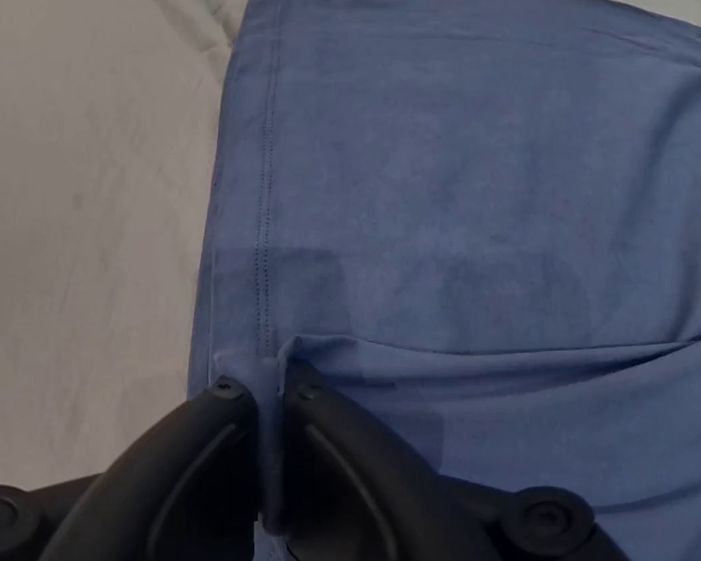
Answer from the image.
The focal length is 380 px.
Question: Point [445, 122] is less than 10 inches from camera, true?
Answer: Yep

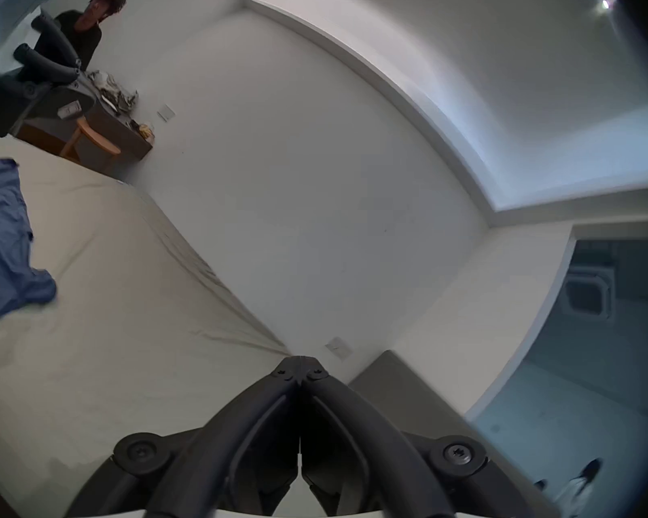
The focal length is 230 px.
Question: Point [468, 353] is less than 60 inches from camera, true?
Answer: Yep

